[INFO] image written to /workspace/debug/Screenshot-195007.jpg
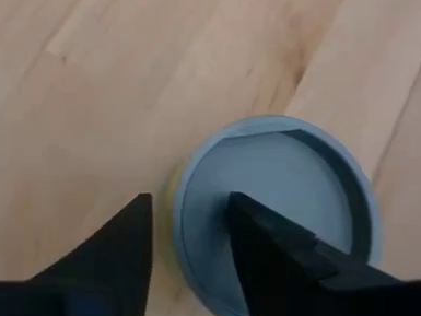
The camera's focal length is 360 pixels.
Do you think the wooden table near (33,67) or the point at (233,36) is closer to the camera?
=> The wooden table near (33,67).
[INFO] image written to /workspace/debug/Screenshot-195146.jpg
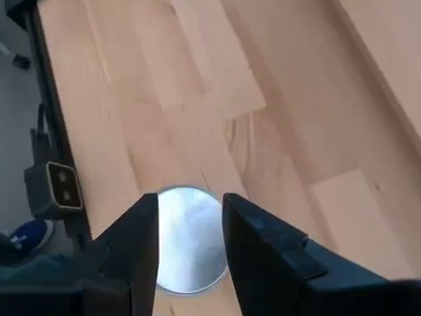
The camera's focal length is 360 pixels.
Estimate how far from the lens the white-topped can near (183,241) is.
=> Roughly 20.7cm.
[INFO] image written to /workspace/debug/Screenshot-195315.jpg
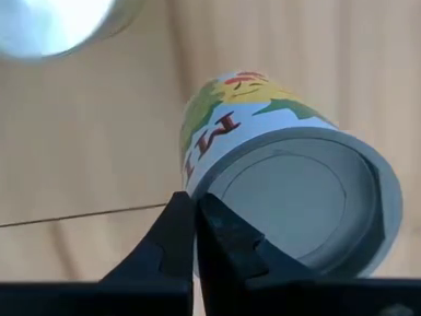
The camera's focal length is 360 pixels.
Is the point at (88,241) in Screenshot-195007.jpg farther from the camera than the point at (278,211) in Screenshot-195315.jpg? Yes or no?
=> No.
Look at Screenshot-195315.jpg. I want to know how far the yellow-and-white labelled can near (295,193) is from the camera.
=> Roughly 12.3cm.
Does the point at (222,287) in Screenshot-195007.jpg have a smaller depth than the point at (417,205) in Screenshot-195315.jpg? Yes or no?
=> Yes.
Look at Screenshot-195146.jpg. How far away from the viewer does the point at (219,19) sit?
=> Roughly 35.3cm.
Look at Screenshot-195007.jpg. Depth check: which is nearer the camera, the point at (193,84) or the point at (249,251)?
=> The point at (249,251).
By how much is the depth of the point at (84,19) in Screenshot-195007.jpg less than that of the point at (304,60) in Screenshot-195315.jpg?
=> 16.4cm.
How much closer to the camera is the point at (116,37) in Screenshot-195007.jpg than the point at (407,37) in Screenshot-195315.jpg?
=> 16.5cm.
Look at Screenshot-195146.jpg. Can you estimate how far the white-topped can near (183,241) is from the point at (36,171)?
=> Roughly 15.9cm.
